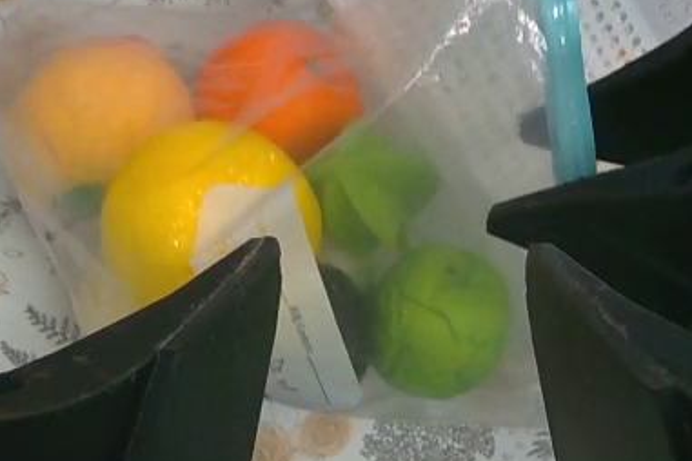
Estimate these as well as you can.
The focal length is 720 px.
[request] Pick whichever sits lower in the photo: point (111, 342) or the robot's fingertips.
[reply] point (111, 342)
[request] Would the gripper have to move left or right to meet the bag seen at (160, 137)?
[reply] left
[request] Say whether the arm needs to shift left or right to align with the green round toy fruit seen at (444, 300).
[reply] right
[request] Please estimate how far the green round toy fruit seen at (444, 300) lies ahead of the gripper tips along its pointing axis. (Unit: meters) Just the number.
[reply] 0.070
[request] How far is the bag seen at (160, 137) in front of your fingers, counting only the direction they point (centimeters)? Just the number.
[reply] 9.1
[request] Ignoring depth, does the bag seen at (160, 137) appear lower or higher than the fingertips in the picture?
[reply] higher
